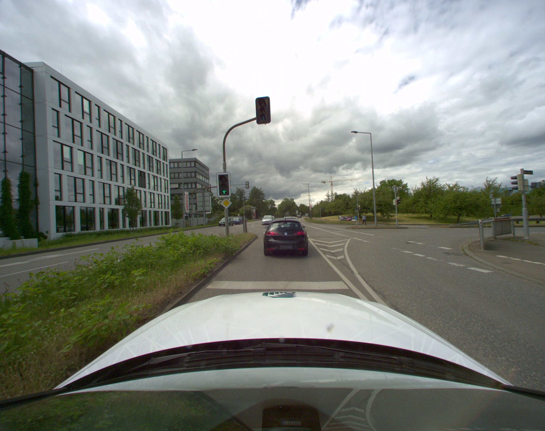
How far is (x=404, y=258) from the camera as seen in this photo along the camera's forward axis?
699 centimetres

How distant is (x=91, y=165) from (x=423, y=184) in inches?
2130

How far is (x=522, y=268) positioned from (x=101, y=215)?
38.2m

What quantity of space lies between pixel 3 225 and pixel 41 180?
17.5 feet

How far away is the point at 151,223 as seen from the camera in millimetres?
39120

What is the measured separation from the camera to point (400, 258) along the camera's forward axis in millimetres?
7032

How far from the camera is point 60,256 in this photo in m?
8.98

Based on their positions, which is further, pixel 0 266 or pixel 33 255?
pixel 33 255

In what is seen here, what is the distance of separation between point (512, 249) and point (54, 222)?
3568 centimetres

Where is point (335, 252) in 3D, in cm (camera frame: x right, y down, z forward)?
(246, 157, 844)

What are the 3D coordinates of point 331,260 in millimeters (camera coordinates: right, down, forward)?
(1834, 1538, 6817)

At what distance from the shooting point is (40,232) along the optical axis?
21.6 meters

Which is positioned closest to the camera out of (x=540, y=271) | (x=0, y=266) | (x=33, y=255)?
(x=540, y=271)

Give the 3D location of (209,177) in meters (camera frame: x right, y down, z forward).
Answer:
(-25.52, -13.83, 77.49)

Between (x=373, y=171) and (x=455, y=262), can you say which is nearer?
(x=455, y=262)

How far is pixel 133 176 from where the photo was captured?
3505 centimetres

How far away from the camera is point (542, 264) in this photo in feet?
18.3

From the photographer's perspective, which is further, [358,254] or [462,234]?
[462,234]

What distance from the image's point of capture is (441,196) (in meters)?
37.2

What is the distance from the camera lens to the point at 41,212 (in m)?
21.6

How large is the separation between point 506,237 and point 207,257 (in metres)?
14.9

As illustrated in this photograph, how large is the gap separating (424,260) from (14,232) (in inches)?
1262

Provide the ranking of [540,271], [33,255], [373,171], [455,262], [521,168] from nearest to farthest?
[540,271] < [455,262] < [33,255] < [521,168] < [373,171]
